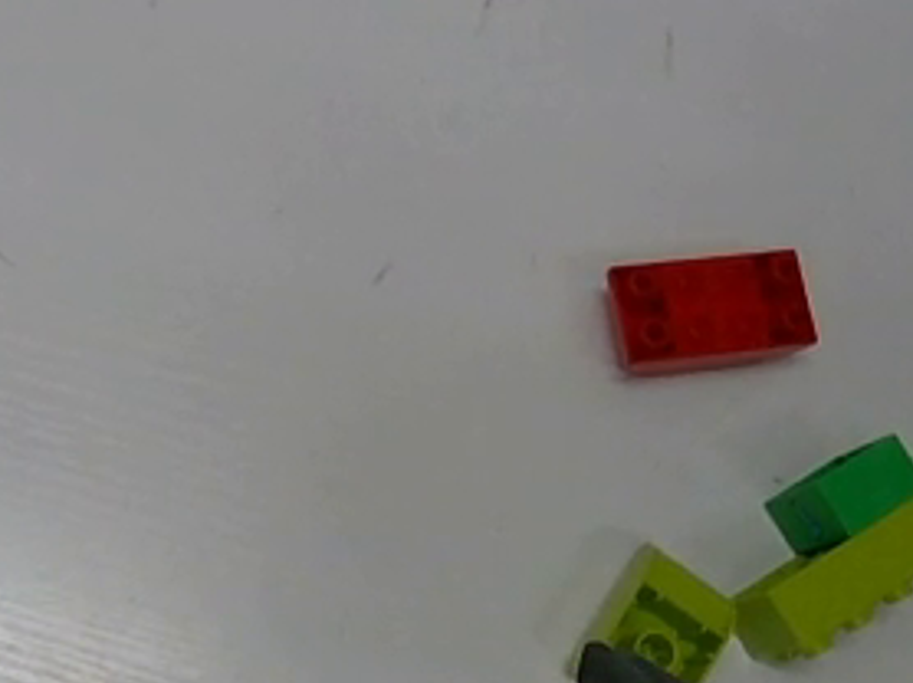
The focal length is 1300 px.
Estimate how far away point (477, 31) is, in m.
0.425
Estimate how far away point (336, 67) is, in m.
0.415
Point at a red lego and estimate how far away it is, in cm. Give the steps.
Position in the image: (688, 313)
Endpoints: (707, 256), (717, 364)
Size in the image = sqrt((717 - 707)^2 + (364 - 256)^2) = 108 px
Actual size: about 3.4 cm
Depth = focal length * actual size / size in the image = 1300 * 3.4 / 108 = 40.9 cm
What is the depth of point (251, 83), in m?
0.410
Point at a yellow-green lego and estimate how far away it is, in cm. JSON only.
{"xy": [806, 605], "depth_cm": 36.8}
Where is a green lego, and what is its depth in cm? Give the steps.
Position in the image: (865, 484)
Endpoints: (785, 534), (908, 458)
Size in the image = sqrt((908 - 785)^2 + (534 - 458)^2) = 145 px
Actual size: about 4.1 cm
Depth = focal length * actual size / size in the image = 1300 * 4.1 / 145 = 36.8 cm
